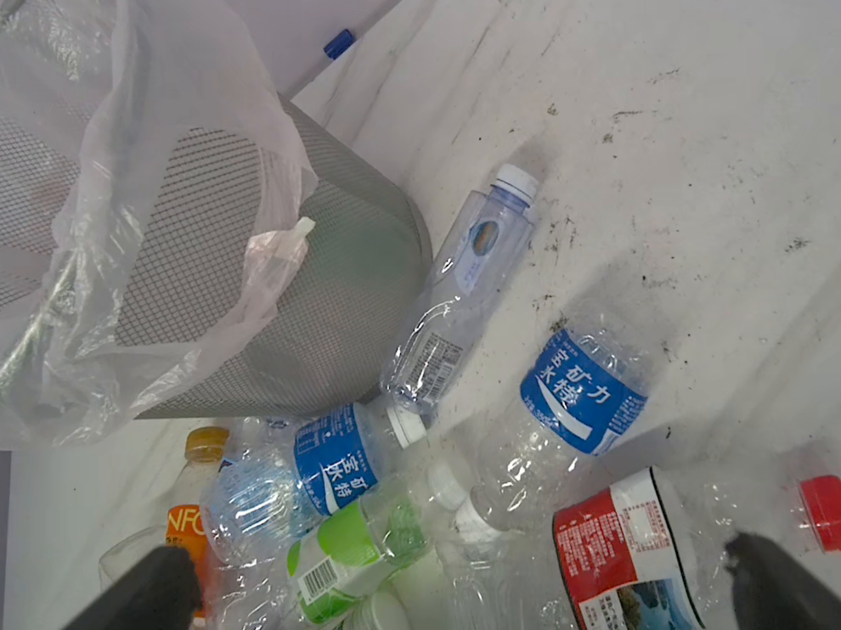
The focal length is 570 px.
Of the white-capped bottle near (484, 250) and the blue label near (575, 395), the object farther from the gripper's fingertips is the white-capped bottle.
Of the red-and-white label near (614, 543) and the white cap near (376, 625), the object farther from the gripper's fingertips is the white cap.
